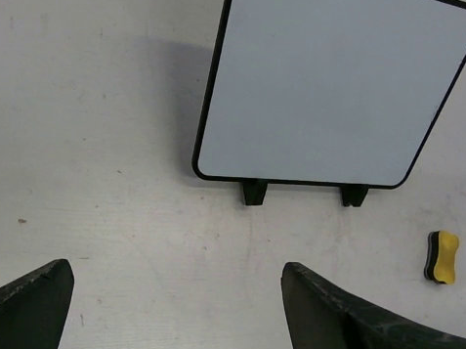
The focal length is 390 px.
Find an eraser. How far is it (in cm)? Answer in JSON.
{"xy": [443, 257], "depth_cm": 52.5}
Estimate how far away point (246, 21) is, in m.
0.329
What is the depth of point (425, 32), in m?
0.392
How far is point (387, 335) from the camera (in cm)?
7.5
